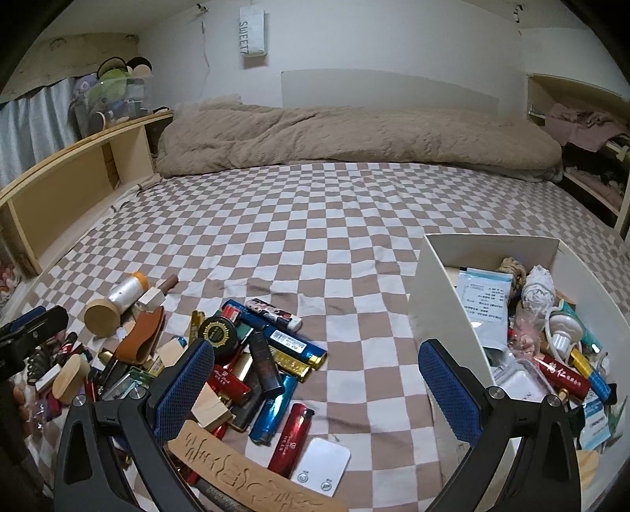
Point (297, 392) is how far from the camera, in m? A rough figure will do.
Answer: roughly 0.23 m
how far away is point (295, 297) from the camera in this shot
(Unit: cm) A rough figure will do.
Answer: roughly 33 cm
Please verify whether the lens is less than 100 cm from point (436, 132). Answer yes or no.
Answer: yes
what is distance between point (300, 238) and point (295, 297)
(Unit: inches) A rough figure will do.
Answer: roughly 6 in
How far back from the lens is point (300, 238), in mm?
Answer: roughly 450 mm
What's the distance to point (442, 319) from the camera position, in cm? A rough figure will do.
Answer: roughly 19 cm
